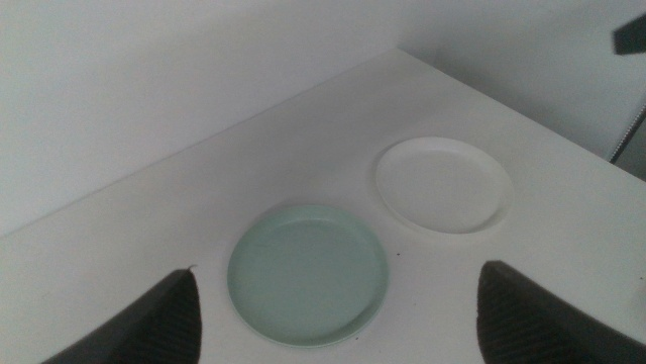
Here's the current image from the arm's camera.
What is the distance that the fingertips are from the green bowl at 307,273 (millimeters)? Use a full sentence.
The gap between the jaw tips and the green bowl at 307,273 is about 433 millimeters.
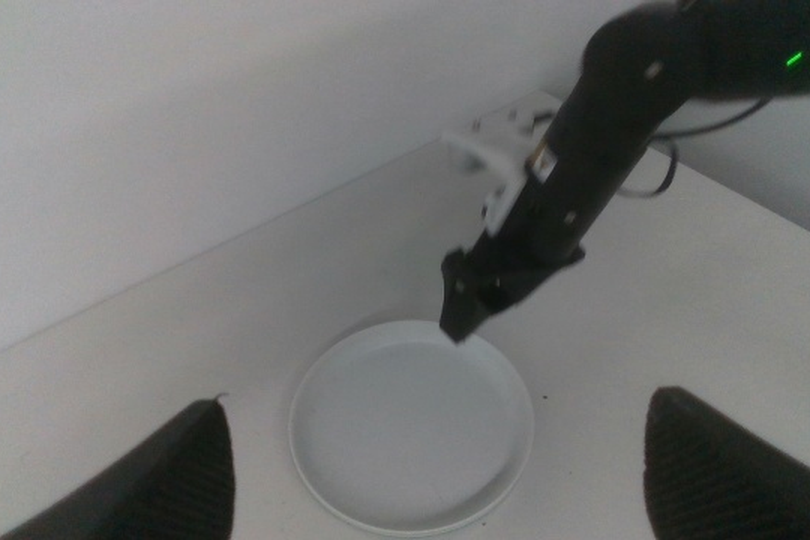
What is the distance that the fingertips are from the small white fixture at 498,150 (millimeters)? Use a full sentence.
The gap between the jaw tips and the small white fixture at 498,150 is about 336 millimeters.
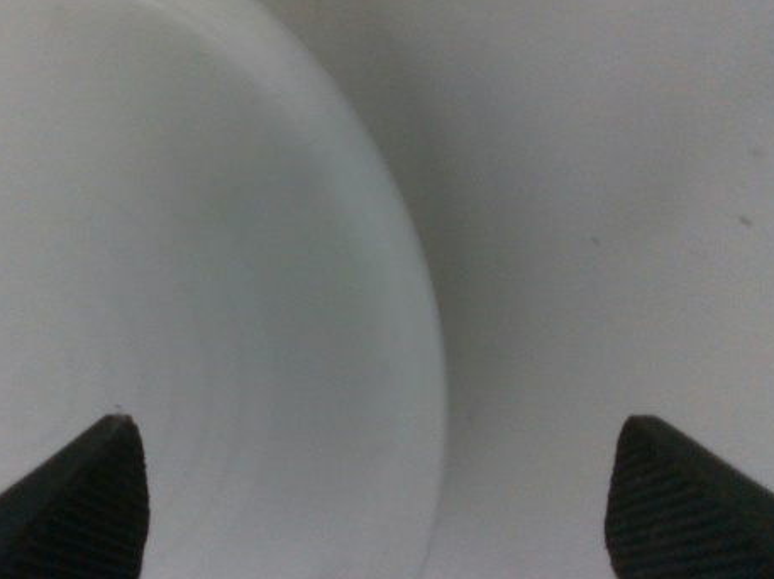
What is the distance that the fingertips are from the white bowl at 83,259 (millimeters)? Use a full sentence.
The gap between the jaw tips and the white bowl at 83,259 is about 84 millimeters.
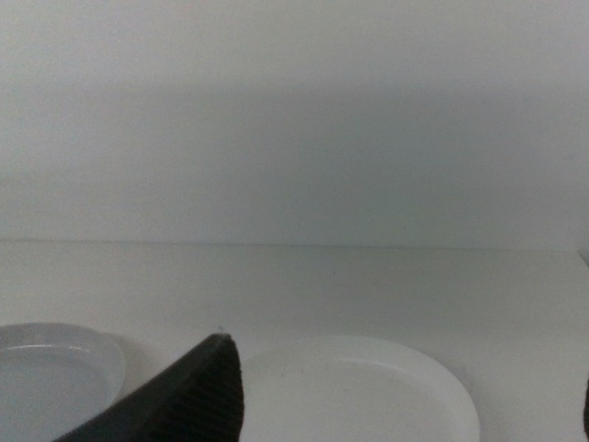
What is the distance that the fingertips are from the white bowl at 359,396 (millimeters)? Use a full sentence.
The gap between the jaw tips and the white bowl at 359,396 is about 314 millimeters.
